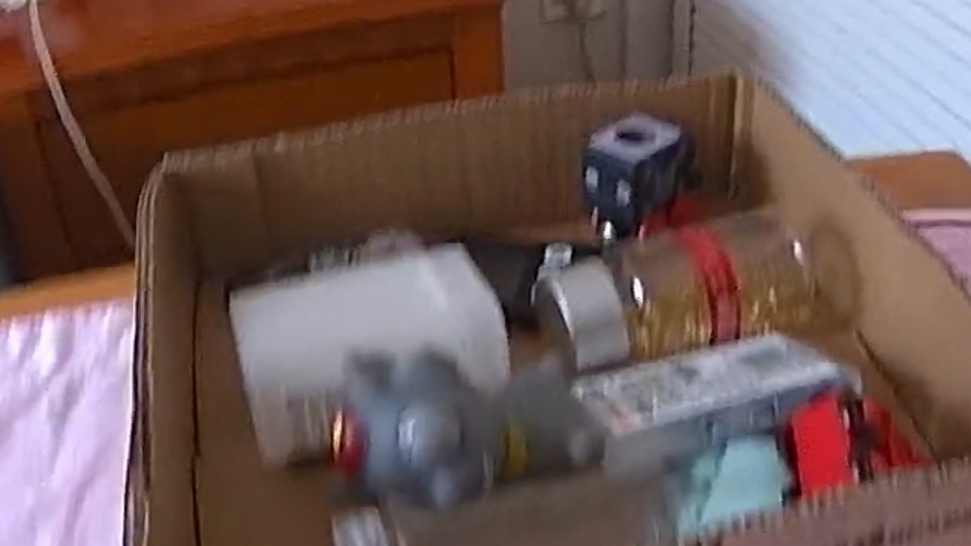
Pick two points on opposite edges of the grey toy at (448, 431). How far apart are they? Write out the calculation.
Physical span ~ 7.6 cm
Edges: (333, 423), (601, 443)
Apparent span = sqrt((601 - 333)**2 + (443 - 423)**2) = 269 px
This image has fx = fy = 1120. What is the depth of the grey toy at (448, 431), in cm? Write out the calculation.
Distance from the camera = focal length * physical span / apparent span = 1120 * 7.6 / 269 = 31.6 cm
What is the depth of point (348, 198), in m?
0.444
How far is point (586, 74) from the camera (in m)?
1.428
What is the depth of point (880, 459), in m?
0.295
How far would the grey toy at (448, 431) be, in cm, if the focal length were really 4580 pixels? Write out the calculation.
Distance from the camera = focal length * physical span / apparent span = 4580 * 7.6 / 269 = 129.4 cm
